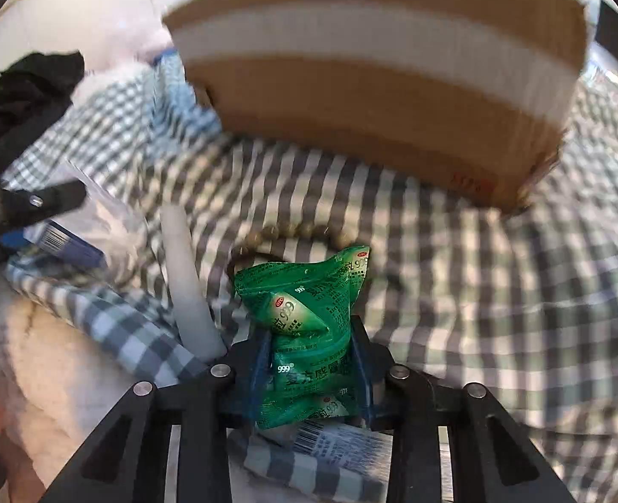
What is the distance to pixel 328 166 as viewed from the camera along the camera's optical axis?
18.6 centimetres

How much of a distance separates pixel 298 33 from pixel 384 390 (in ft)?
0.542

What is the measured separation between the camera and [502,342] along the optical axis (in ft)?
0.334

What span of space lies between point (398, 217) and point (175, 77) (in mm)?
371

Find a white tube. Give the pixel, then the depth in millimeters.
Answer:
(187, 283), 151 millimeters

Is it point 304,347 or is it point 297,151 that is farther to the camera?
point 297,151

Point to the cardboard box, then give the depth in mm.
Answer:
(379, 78), 109 mm

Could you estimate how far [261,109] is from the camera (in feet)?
0.566

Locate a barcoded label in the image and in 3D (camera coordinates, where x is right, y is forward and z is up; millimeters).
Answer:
[336,441], at (12, 94, -84)

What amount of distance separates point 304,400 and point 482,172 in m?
0.148

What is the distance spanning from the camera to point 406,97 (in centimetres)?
11.0

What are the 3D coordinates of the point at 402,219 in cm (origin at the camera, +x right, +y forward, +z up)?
(5.8, 15.8, 2.0)

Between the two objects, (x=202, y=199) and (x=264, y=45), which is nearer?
(x=264, y=45)

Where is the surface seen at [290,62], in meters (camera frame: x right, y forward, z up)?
(-0.011, 0.125, 0.110)

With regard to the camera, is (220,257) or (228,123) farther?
(228,123)

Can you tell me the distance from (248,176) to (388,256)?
0.127 metres

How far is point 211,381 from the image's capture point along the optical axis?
0.070 meters

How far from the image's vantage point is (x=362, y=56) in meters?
0.102

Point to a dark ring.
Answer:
(246,262)

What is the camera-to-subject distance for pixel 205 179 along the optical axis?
21.2 centimetres

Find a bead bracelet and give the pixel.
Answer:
(302, 232)

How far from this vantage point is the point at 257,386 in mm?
75

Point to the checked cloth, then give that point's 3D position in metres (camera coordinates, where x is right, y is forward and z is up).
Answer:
(481, 287), at (0.093, 0.119, -0.019)
